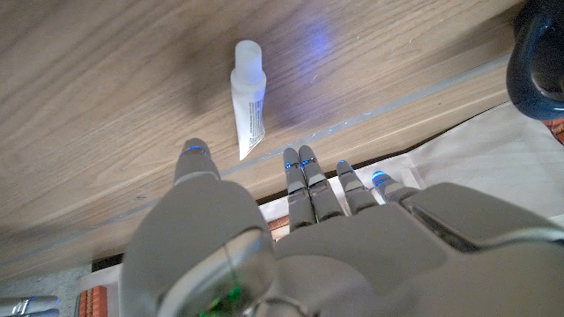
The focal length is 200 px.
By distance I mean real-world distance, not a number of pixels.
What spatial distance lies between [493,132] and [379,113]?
0.267m

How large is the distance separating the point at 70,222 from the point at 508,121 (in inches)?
29.11

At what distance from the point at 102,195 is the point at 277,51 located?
0.925 ft

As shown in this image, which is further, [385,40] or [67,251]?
[67,251]

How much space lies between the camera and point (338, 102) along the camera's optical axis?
210mm

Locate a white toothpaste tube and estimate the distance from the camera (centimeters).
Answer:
(249, 97), 13.5 centimeters

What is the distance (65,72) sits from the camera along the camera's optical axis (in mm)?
113

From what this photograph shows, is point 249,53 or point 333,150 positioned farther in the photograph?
point 333,150

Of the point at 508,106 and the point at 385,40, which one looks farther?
the point at 508,106

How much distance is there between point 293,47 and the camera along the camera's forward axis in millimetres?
137

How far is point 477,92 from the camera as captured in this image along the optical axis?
279mm

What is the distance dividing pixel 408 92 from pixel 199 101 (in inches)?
9.02

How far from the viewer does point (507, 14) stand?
16.3cm

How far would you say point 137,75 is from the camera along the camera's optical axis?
0.125 meters

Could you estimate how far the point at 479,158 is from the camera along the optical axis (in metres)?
0.359

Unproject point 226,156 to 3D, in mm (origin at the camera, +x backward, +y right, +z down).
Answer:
(-250, -72, -14)

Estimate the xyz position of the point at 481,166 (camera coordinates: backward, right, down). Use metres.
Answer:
(-0.357, 0.363, -0.002)

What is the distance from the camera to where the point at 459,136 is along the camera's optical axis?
376mm
